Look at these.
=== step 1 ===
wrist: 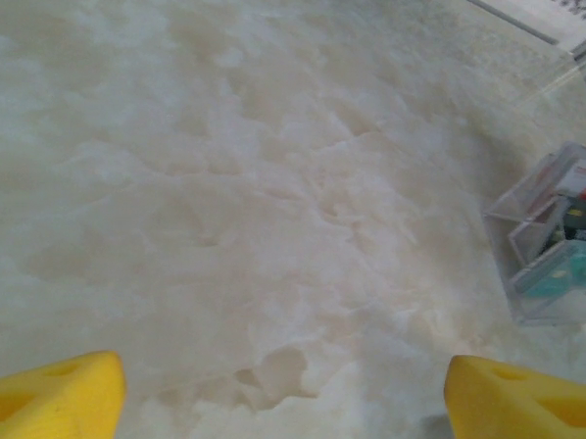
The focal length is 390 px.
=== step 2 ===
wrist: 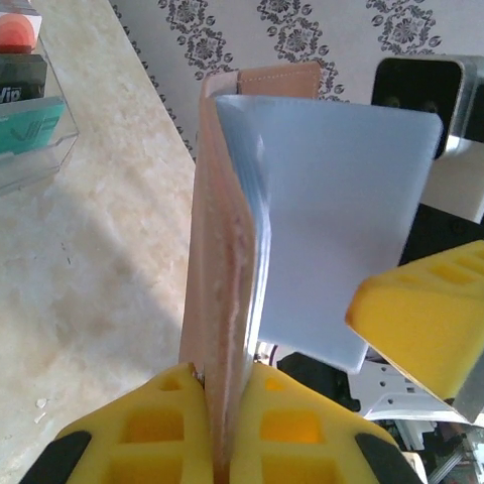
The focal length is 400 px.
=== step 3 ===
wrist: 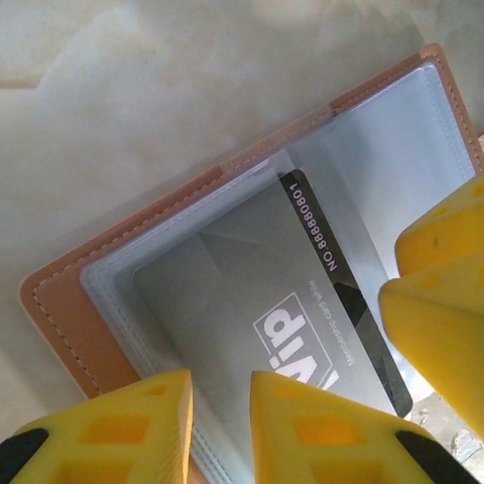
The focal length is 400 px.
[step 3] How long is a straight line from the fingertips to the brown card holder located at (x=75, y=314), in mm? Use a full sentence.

The brown card holder located at (x=75, y=314) sits 39 mm from the gripper's fingertips.

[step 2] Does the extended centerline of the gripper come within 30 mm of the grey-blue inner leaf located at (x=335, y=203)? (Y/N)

N

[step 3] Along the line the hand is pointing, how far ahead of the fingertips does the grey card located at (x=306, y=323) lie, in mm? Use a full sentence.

The forward distance from the fingertips along the gripper's pointing direction to the grey card located at (x=306, y=323) is 19 mm.

